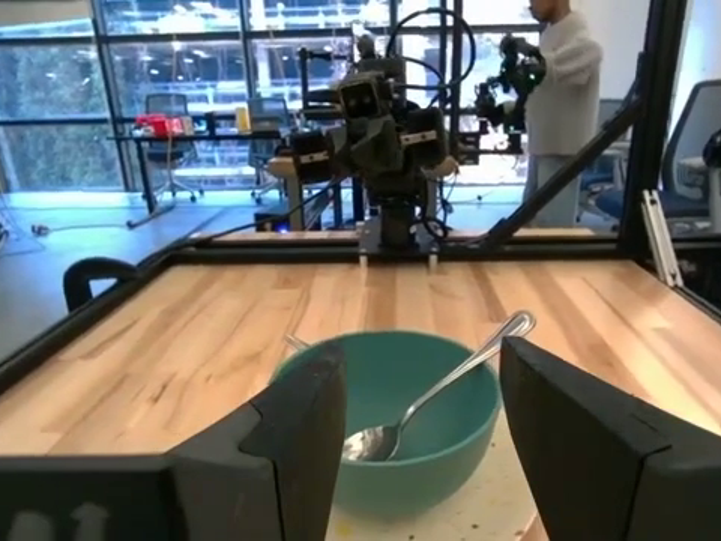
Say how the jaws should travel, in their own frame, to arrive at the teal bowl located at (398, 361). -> 0.3 inches right, then 5.3 inches down, then 9.2 inches forward
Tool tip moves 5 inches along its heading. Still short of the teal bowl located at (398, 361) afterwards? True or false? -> True
